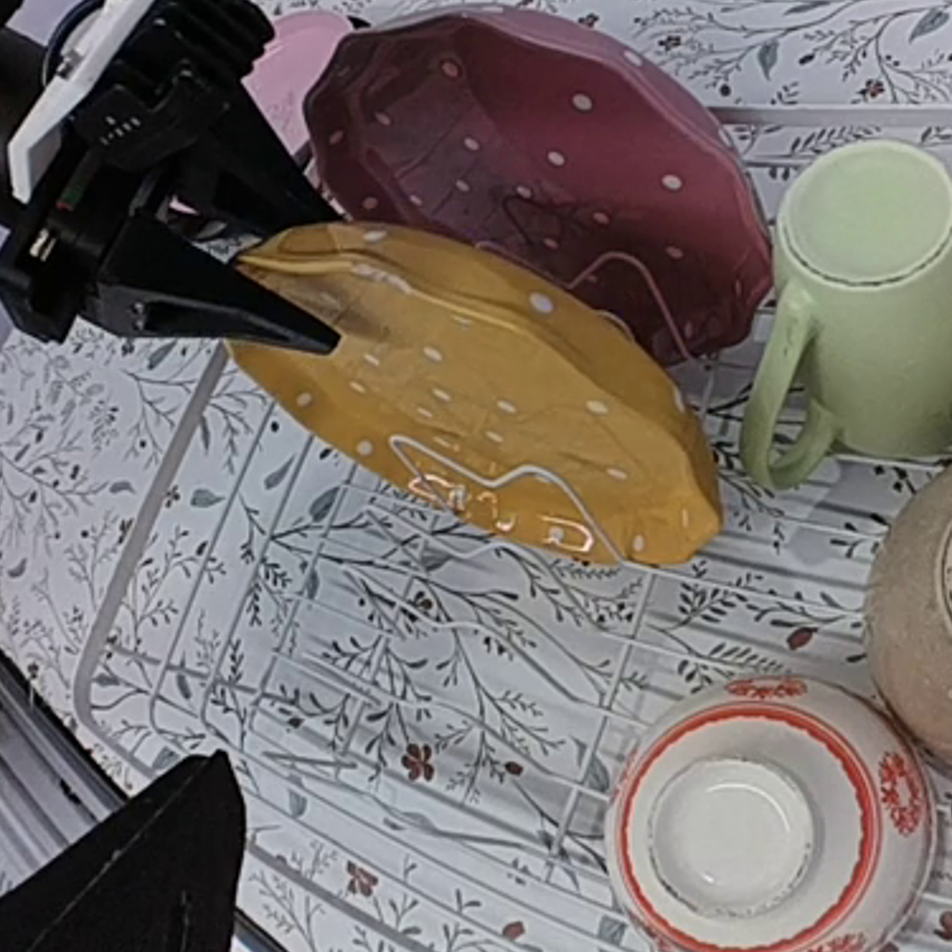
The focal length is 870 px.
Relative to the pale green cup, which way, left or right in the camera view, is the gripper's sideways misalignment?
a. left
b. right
a
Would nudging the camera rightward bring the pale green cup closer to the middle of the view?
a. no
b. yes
b
